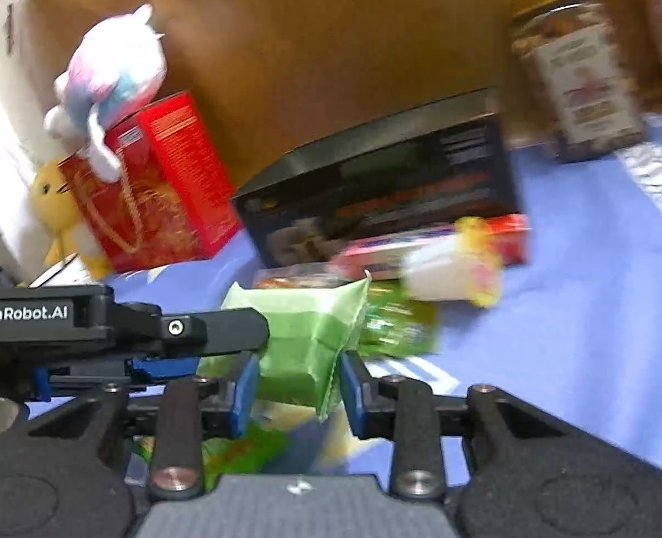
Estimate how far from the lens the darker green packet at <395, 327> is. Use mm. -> 232
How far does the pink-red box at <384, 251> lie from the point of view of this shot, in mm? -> 262
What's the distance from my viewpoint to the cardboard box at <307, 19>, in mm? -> 401
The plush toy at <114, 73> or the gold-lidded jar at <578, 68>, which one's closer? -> gold-lidded jar
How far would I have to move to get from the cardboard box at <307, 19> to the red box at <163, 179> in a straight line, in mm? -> 249
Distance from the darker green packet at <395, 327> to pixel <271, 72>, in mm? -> 366
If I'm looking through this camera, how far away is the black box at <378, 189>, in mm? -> 264
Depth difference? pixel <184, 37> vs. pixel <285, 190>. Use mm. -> 167
